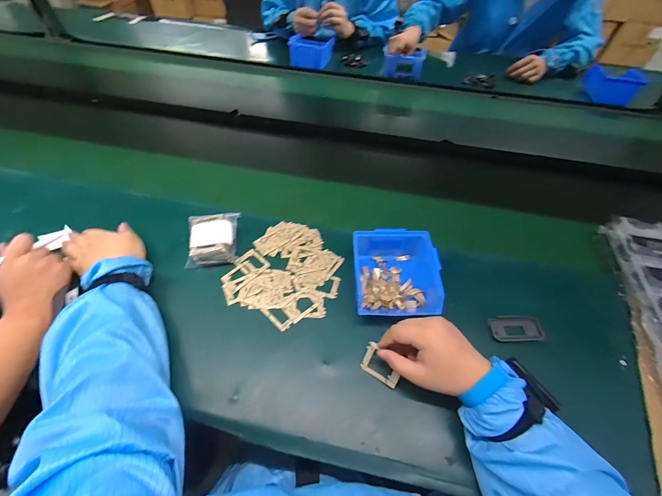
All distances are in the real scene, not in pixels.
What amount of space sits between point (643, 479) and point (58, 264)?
32.68 inches

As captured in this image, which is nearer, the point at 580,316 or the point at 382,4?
the point at 580,316

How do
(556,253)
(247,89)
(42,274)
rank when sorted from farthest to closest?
1. (247,89)
2. (556,253)
3. (42,274)

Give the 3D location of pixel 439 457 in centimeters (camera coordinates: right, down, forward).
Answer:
(13.2, 25.5, 37.3)

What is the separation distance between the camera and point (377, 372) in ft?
1.376

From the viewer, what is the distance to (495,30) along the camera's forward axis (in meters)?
1.187

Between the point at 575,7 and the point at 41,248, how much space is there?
5.312ft

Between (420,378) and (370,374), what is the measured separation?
0.076 m

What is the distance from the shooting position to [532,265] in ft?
1.665

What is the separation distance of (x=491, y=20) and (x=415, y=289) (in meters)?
1.251

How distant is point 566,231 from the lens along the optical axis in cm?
57.5

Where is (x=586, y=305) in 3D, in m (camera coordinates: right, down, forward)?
(0.404, 0.091, 0.487)

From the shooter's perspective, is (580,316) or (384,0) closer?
(580,316)

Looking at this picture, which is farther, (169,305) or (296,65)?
(296,65)

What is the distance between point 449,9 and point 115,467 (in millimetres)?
1513

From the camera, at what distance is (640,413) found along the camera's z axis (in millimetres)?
399

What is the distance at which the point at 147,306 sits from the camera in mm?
431

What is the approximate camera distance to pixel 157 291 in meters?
0.495

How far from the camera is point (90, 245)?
1.623 ft

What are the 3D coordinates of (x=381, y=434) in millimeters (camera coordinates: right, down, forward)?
(63, 235, 386)

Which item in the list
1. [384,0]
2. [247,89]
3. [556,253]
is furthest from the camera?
[247,89]

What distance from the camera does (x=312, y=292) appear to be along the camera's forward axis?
0.494m

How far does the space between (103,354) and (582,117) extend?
1277mm
